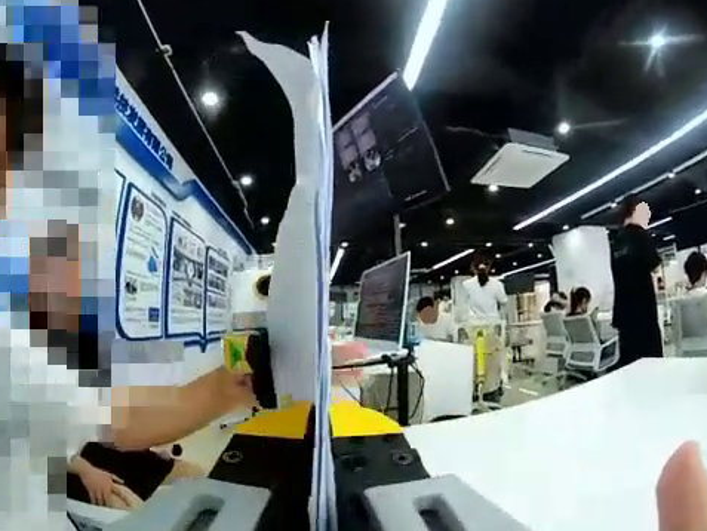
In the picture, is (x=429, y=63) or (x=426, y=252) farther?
(x=426, y=252)

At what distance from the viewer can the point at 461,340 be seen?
2301mm

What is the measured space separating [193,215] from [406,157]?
2.958 m

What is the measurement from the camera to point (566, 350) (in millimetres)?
2587

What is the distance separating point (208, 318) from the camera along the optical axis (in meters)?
3.435

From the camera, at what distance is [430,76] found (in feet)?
7.403

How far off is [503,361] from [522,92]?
2.387 metres

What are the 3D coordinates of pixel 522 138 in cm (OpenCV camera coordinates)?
(174.9, -125.8, 264.2)

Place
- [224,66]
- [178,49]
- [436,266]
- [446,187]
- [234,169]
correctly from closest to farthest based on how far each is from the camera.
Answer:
[446,187], [178,49], [224,66], [234,169], [436,266]

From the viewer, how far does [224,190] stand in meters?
3.873

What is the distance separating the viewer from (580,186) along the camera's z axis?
368.9 cm

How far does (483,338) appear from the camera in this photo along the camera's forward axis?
217.3 cm

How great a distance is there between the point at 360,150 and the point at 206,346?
3.268 metres

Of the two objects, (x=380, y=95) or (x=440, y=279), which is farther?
(x=440, y=279)

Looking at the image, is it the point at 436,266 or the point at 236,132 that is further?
the point at 436,266

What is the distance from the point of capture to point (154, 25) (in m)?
1.442

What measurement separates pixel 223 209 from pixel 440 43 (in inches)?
136.81

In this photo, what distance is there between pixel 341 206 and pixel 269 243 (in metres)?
4.513

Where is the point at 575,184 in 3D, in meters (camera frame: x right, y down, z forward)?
(3.380, -1.172, 3.691)

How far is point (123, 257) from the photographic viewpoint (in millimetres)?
1752

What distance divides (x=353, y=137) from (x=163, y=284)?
7.503 feet

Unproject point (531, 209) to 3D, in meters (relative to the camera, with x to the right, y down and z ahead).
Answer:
(3.009, -0.906, 4.566)

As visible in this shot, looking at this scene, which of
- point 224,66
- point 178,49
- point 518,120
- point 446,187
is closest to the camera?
point 446,187
